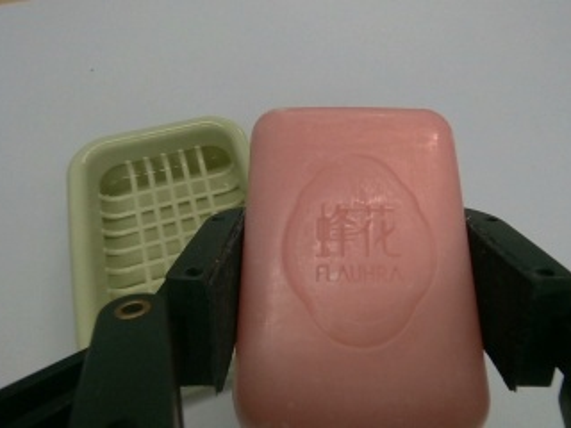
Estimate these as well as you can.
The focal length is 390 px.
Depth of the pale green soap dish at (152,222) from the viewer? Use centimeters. 19.2 centimeters, roughly.
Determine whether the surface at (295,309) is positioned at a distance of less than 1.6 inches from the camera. no
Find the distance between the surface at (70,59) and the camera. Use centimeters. Close to 26.7 centimeters.
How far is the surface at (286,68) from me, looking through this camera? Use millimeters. 267 millimeters, roughly.
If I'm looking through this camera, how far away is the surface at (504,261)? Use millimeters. The depth is 72 millimeters.
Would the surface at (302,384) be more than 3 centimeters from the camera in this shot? yes
